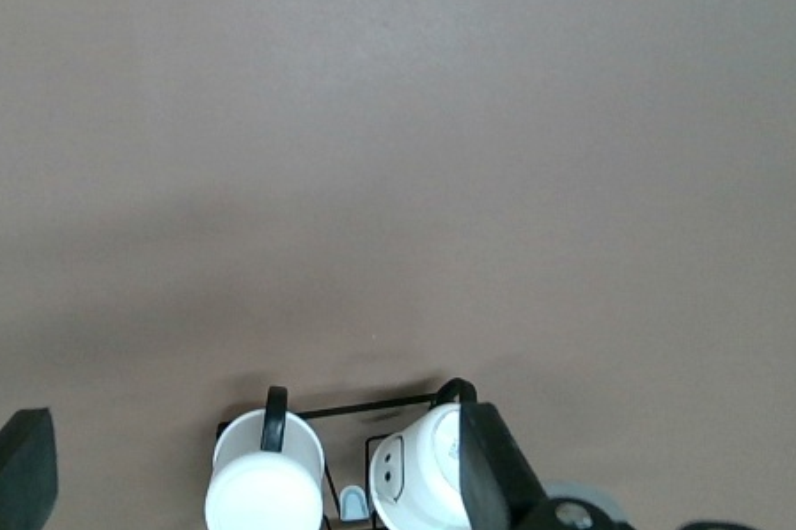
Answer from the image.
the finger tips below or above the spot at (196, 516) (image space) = above
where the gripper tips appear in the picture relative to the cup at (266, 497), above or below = above
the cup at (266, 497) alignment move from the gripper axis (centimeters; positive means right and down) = [-1.3, 21.7]
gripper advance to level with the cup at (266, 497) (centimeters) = 31.0
